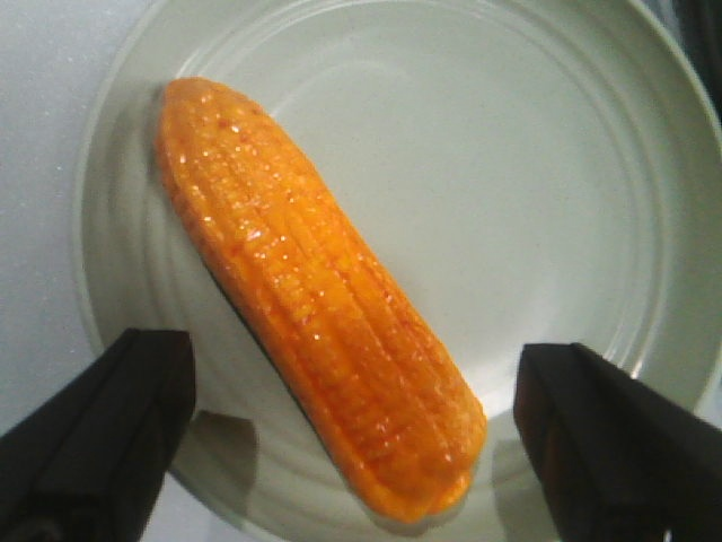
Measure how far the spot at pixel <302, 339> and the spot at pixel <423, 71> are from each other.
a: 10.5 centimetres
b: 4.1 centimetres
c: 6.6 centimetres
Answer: a: 10.5 centimetres
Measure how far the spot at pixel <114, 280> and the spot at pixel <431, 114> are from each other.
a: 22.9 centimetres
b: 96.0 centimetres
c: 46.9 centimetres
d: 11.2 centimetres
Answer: d: 11.2 centimetres
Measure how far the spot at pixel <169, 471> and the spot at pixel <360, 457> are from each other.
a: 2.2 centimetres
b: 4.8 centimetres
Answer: b: 4.8 centimetres
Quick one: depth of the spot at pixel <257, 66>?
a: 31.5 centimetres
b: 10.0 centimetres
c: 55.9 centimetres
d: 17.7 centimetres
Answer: d: 17.7 centimetres
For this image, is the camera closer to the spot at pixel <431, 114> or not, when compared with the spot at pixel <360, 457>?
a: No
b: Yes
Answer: a: No
